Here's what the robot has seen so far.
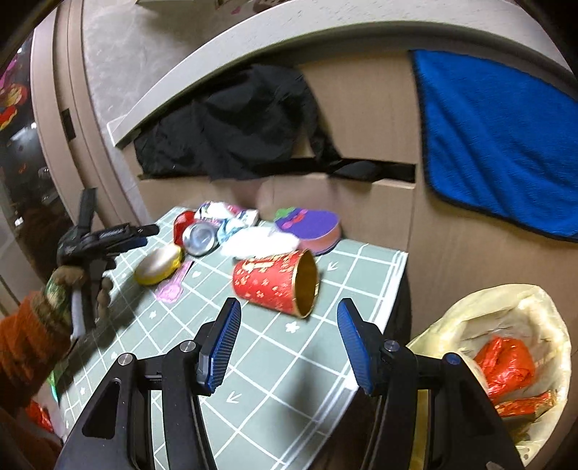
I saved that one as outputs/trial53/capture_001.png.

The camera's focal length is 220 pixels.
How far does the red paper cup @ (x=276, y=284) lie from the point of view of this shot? Roughly 8.5 in
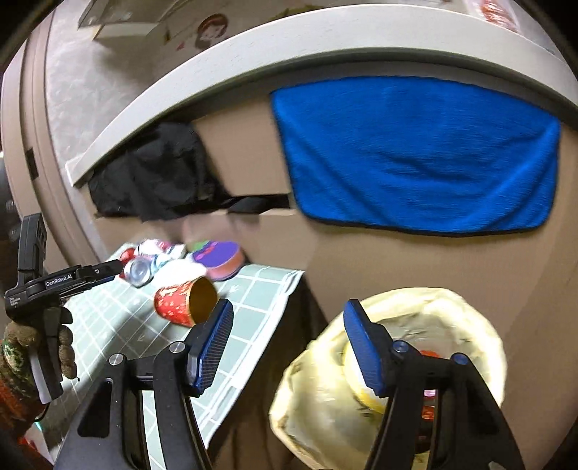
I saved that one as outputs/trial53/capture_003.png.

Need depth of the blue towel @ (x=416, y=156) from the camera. Roughly 7.2 in
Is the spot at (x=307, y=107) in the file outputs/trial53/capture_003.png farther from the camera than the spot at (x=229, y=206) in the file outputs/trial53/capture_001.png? No
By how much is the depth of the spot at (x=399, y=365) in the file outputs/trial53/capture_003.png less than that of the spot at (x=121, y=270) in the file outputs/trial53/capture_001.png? 13.4 in
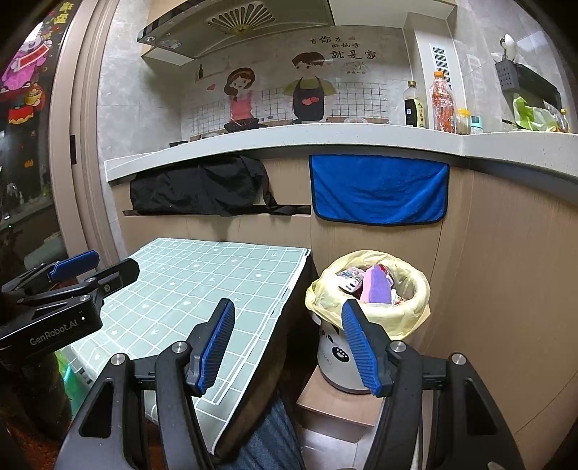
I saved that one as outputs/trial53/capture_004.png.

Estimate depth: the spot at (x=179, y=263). Roughly 22.9 in
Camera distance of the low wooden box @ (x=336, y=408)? Roughly 17.0 in
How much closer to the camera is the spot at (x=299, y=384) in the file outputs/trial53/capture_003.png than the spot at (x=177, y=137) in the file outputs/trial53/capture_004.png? 39.3 in
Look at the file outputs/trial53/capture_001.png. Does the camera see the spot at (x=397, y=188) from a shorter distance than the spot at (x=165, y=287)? Yes
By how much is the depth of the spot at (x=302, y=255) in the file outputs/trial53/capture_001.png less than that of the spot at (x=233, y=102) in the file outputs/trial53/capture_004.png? 32.1 in
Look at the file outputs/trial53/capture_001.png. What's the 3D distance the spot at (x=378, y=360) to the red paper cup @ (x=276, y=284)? Roughly 6.1 in
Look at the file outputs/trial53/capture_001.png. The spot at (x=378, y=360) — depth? Roughly 2.7 in
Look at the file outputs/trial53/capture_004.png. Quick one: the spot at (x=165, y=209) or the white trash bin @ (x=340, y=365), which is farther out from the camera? The spot at (x=165, y=209)
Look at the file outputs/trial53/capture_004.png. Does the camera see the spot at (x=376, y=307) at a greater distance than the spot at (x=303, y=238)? No
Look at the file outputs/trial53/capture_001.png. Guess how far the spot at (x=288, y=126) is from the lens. Roughly 10.1 in
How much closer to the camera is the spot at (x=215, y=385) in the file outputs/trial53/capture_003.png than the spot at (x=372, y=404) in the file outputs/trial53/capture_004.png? 8.7 in
